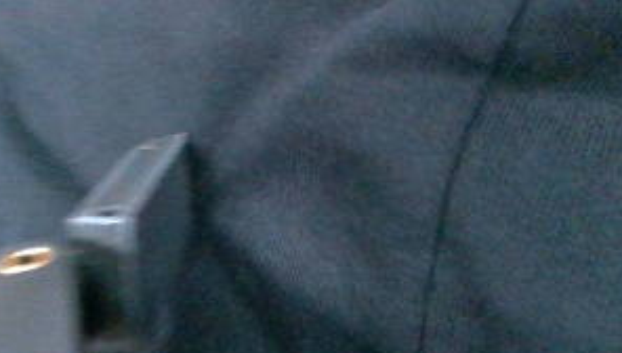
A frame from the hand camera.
Input: Let me know whether the point at <74, 244> is farther from the camera than 4.5 centimetres. Answer in JSON.
Output: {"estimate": true}
Input: Let me know whether the point at <43, 190> is farther from the camera than 22 centimetres. Answer in JSON.
Output: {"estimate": false}
Input: Let me know whether the point at <230, 179> is farther from the camera than 4.3 centimetres. Answer in JSON.
Output: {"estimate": true}
Input: Let me know whether the point at <375, 349> is farther from the camera than 10 centimetres. Answer in JSON.
Output: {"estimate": false}
Input: Let me know whether the point at <597, 66> is farther from the camera than 10 centimetres. Answer in JSON.
Output: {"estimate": false}
